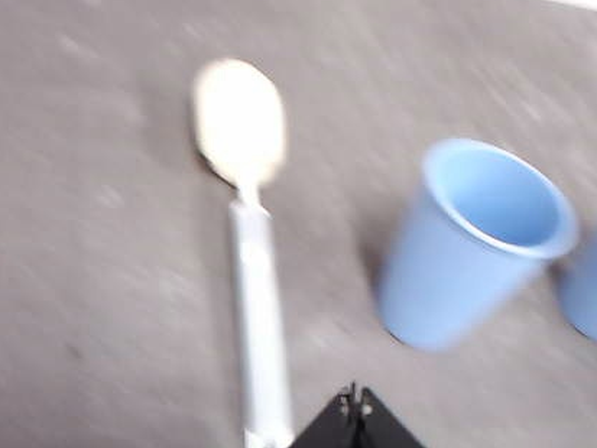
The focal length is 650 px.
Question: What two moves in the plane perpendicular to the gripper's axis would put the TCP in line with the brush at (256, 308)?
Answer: You'd move 5.3 cm to the left and 6.8 cm down.

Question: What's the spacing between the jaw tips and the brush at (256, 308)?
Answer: The brush at (256, 308) is 23.0 cm away.

